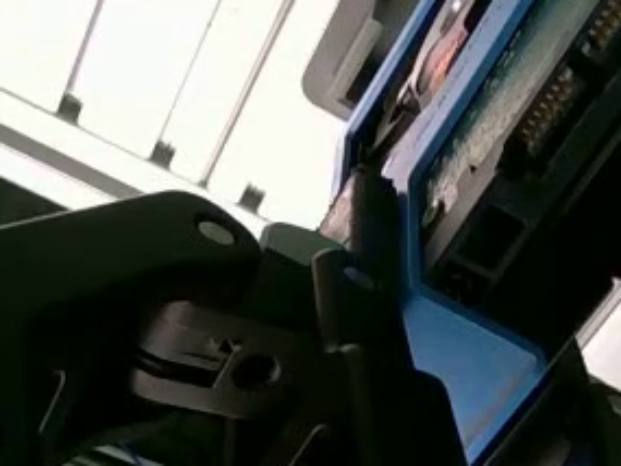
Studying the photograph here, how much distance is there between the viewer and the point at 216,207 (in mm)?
116

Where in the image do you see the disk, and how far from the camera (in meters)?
(602, 18), 0.113 meters

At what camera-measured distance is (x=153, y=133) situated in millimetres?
359

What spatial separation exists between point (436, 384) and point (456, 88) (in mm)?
76

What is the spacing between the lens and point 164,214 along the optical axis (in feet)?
0.360

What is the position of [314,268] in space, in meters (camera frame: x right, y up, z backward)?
(0.001, -0.005, -0.117)

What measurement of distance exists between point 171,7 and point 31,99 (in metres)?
0.069

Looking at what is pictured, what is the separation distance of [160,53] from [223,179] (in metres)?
0.055

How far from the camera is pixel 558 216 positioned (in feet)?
0.403

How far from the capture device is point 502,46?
14.5cm

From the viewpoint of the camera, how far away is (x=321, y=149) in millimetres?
354

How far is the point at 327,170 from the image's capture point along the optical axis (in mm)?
358

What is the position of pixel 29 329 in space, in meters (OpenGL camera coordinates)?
(-0.027, -0.009, -0.085)

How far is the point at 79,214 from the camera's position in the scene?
10.3 centimetres

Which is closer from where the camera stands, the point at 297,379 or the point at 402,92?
the point at 297,379

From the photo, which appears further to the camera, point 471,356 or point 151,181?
point 151,181

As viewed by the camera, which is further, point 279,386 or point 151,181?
point 151,181
